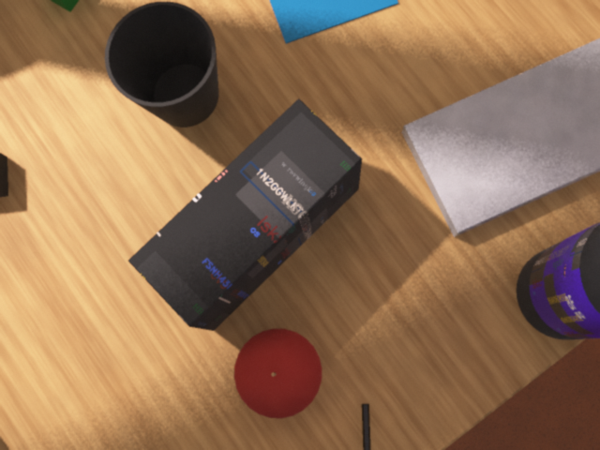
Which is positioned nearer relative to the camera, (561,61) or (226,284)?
(226,284)

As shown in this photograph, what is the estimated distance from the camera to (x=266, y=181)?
48.7cm

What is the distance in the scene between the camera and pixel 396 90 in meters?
0.59

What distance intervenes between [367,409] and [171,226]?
0.21 meters

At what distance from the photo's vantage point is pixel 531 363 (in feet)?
1.79

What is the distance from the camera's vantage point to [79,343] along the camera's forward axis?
56.9 centimetres

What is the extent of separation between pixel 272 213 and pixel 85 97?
0.24 metres

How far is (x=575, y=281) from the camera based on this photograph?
41.7 centimetres

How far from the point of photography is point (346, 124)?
0.59 metres

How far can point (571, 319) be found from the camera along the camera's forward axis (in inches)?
17.87

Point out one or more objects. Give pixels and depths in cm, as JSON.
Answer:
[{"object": "box", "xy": [250, 218], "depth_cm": 48.2}]

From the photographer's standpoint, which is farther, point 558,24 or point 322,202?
point 558,24

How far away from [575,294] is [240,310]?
26.6 cm

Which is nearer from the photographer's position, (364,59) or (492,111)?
(492,111)

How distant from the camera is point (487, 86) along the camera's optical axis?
59.0cm

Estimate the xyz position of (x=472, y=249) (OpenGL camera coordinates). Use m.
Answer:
(0.145, -0.021, -0.564)

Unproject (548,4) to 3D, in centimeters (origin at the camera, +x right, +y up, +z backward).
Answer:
(22.2, 19.7, -60.1)

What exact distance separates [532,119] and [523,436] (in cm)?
80.3
